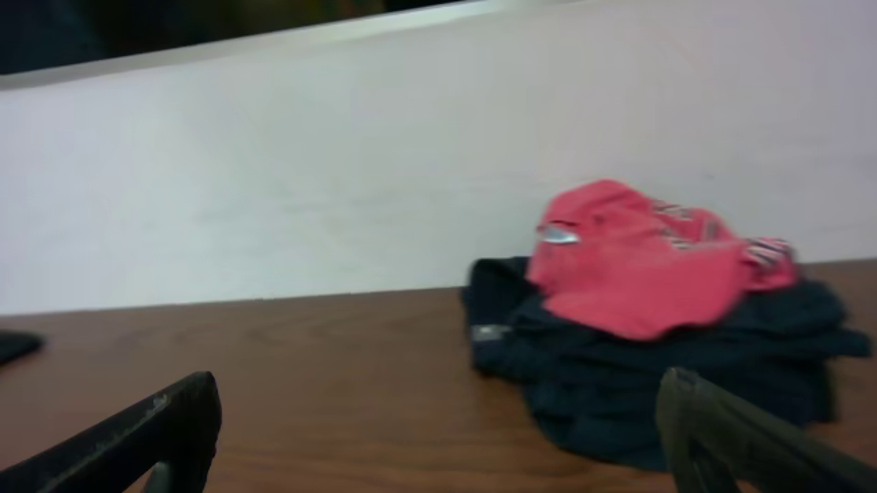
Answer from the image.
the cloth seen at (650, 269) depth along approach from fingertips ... 244 mm
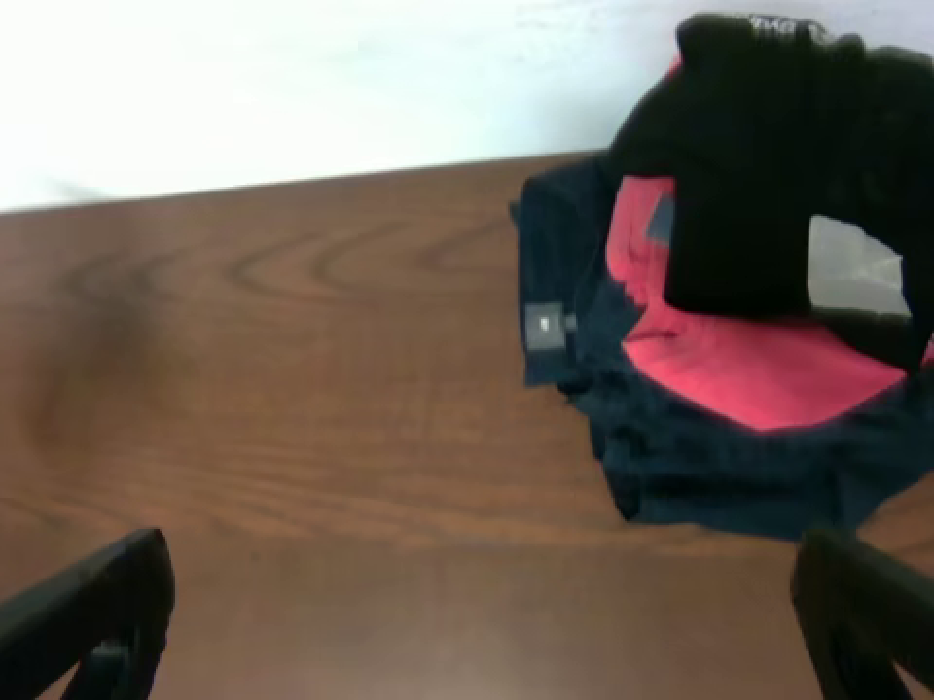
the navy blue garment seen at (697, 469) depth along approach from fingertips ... 276 mm
